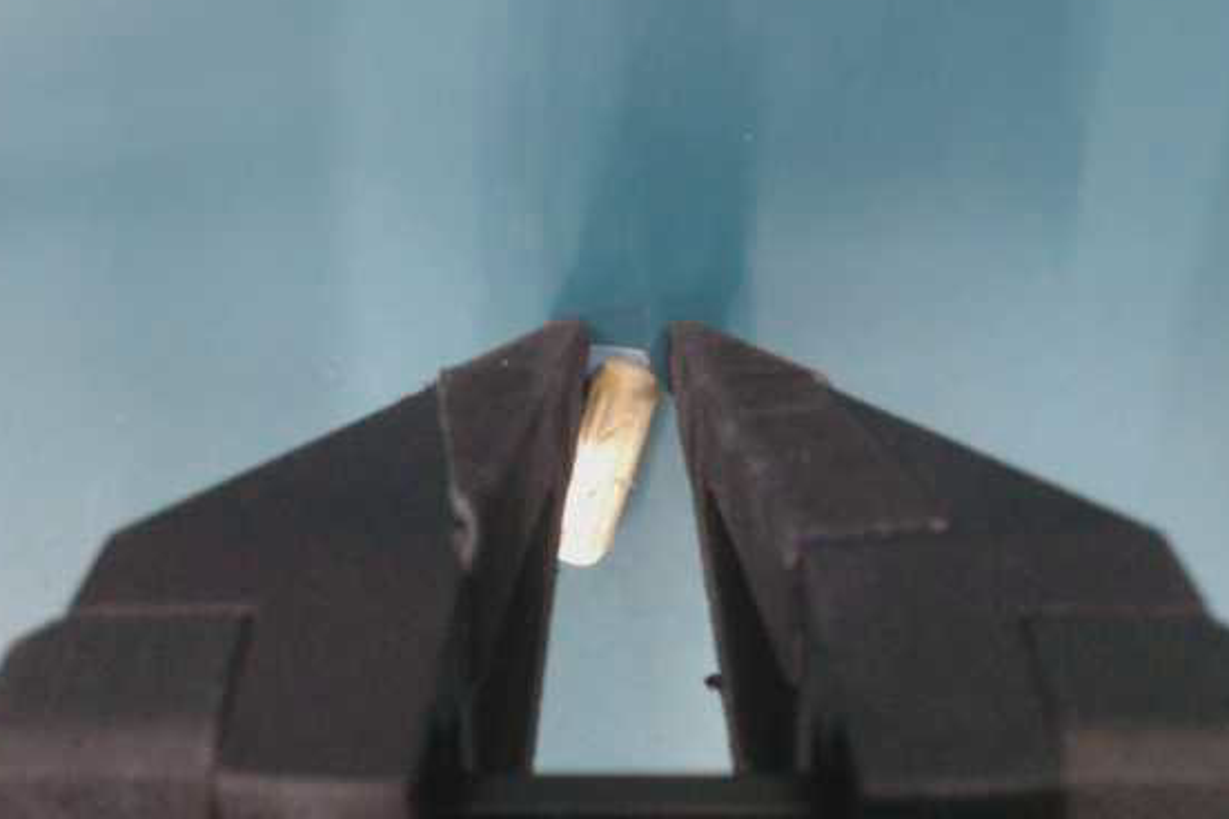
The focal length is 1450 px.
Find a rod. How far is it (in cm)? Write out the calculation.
Pixel: (608, 459)
Edge pixels: (588, 567), (631, 351)
Apparent size = √((631 - 588)² + (567 - 351)²) = 220 px
Physical size ≈ 2.4 cm
Depth = focal length · physical size / apparent size = 1450 · 2.4 / 220 = 15.8 cm
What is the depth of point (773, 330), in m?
0.151
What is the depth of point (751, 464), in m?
0.106
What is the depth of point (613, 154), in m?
0.144
